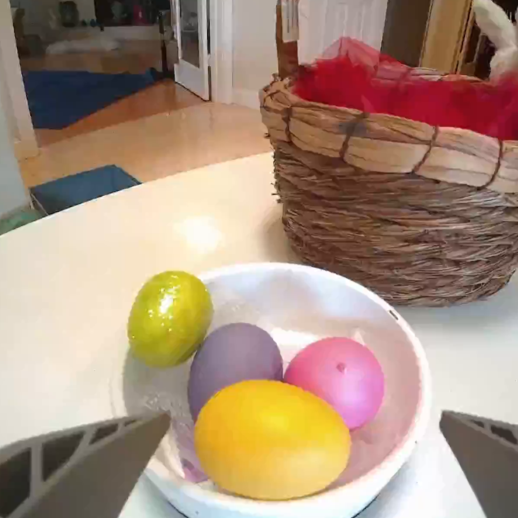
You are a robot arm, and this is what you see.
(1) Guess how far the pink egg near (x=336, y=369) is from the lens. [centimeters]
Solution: about 16.4 cm
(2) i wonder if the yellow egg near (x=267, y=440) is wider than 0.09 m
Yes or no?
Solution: no
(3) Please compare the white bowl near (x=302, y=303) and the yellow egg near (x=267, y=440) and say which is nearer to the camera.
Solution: the yellow egg
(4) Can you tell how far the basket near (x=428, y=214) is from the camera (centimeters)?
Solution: about 23.8 cm
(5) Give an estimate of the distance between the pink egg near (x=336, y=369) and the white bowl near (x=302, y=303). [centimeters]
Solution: about 8.1 cm
